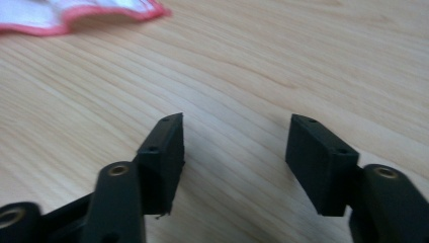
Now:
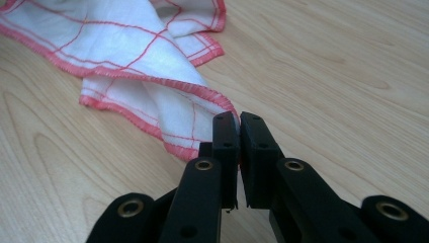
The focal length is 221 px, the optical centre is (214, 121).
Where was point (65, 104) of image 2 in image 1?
out of view
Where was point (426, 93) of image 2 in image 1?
out of view
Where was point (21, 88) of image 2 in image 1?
out of view
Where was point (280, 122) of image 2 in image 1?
[160, 33]
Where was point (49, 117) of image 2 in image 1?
out of view
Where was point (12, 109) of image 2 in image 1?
out of view
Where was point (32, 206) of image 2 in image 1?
out of view
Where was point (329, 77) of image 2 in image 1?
out of view
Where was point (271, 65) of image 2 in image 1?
out of view
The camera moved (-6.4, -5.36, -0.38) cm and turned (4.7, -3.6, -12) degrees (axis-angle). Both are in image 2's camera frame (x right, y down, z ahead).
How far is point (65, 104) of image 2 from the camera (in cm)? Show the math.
In image 1: out of view, so can't triangulate
Estimated depth ≈ 15.8 cm
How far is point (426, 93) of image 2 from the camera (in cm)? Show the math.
In image 1: out of view, so can't triangulate
Estimated depth ≈ 18.7 cm
